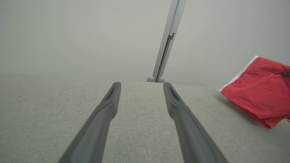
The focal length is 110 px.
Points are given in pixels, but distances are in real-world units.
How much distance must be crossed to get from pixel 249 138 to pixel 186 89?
0.186 m

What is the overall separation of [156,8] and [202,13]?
0.239 metres

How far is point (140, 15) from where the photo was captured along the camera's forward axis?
0.514 meters

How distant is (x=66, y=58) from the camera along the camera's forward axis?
0.564m

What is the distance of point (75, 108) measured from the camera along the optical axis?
211mm

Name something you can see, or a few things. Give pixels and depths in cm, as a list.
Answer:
- grey post (166,45): 62.3 cm
- garment (260,90): 26.1 cm
- pale wall (68,33): 51.1 cm

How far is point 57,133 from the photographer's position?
0.162m

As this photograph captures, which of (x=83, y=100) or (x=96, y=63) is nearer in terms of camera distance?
(x=83, y=100)

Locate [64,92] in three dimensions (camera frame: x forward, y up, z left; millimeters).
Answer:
(248, -35, 181)

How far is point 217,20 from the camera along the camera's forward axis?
1.892 ft

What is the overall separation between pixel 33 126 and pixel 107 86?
165 mm

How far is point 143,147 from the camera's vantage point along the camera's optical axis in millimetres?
166

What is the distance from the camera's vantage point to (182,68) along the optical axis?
0.695 metres

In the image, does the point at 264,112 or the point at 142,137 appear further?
the point at 264,112

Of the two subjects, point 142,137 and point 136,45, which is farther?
point 136,45

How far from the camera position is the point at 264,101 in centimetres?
24.2

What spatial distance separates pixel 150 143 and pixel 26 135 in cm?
18.4

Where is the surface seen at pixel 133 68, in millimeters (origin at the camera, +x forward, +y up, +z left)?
(640, 54, 67)
